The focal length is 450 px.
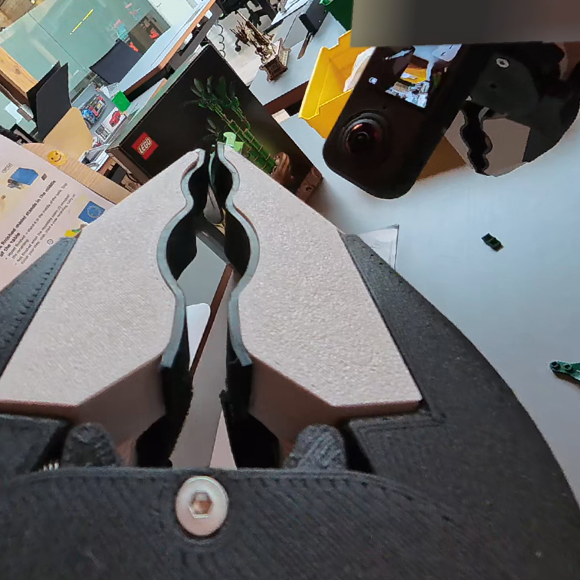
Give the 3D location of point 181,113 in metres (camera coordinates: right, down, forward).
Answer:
(-0.140, -0.229, 0.526)

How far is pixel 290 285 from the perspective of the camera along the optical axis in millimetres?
87

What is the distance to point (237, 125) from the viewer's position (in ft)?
1.900

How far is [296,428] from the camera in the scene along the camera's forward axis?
75 millimetres

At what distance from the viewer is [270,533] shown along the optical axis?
55mm

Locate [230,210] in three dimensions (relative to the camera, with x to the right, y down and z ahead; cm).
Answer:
(-1.4, -1.9, 10.1)

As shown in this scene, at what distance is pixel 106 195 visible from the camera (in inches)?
22.33

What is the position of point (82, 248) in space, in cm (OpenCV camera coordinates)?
(-4.3, -0.9, 8.7)

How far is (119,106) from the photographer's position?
93.83 inches

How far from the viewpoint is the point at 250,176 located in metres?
0.112

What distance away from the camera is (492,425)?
72 millimetres

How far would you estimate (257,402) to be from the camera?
7.8 cm
